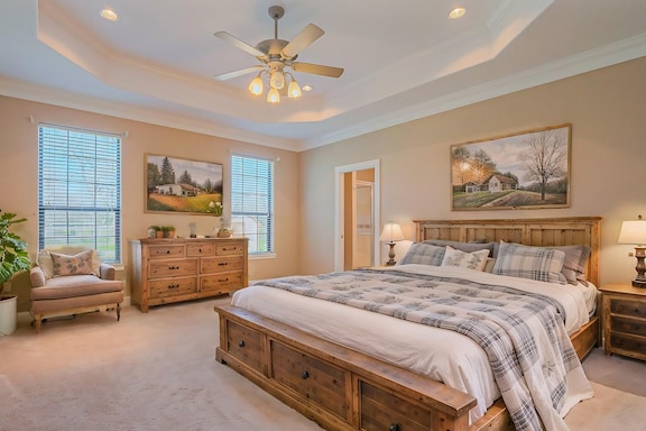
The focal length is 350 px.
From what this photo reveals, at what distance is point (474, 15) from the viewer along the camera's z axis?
332 cm

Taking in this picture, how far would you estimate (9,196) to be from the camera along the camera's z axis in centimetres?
417

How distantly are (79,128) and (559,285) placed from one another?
5.76m

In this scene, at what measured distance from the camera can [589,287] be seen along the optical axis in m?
3.21

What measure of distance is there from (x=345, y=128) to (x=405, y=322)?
4499 millimetres

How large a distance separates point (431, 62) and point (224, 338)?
3.65m

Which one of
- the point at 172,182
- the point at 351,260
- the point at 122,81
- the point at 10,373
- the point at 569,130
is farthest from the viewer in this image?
the point at 351,260

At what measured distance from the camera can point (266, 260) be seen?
257 inches

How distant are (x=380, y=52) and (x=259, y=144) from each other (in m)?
3.07

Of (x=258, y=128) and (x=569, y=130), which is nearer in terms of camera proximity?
(x=569, y=130)

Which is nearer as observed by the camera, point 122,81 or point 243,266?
point 122,81

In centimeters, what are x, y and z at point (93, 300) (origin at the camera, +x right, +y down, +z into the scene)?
(-260, 96, 397)

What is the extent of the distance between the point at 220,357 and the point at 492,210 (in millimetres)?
3422

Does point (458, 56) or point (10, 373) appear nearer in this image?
point (10, 373)

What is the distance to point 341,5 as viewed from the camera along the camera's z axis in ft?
10.4

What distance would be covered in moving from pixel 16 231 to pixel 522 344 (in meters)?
5.29

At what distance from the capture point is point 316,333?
7.46ft

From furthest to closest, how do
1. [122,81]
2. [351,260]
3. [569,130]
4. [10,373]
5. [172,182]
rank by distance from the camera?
[351,260], [172,182], [122,81], [569,130], [10,373]

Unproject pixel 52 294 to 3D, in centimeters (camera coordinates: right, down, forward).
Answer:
(-289, 85, 373)

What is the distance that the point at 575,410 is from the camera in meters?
2.23

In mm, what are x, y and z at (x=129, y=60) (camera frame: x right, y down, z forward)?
(-2312, -1852, 4251)

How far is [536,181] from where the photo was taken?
12.7ft

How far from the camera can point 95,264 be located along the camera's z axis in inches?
178
